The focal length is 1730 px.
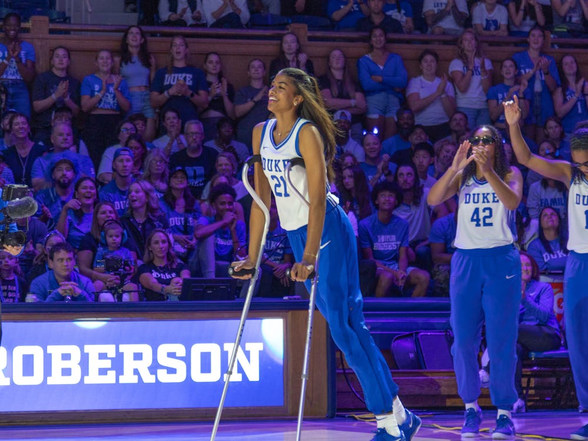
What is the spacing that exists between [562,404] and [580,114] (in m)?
8.21

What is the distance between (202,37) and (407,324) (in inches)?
292

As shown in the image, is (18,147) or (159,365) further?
(18,147)

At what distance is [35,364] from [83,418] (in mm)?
502

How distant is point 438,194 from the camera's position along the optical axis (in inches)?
440

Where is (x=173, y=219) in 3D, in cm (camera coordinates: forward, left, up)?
(1658, 116, 1)

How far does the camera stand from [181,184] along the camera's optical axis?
54.7ft

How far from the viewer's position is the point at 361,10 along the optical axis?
21766 millimetres

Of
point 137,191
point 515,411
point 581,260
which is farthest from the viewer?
point 137,191

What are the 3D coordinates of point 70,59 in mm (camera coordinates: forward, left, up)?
(19734, 2540, 1830)

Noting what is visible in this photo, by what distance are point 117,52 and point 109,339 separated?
8.19 m

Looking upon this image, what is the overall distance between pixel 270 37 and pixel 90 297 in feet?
25.7

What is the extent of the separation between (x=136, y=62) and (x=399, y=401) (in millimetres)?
10583

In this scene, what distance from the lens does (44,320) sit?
11.7m

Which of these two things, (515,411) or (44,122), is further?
(44,122)

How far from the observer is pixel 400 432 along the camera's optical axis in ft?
29.5

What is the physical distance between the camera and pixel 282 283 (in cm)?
1602

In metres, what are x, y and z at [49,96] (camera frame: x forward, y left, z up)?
(18.17, 2.57, 1.30)

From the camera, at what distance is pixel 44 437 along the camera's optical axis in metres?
10.9

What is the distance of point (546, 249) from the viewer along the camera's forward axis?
1692cm

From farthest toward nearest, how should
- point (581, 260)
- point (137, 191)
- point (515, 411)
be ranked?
point (137, 191) → point (515, 411) → point (581, 260)

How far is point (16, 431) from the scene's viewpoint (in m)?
11.3

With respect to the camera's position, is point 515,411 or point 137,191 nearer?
point 515,411
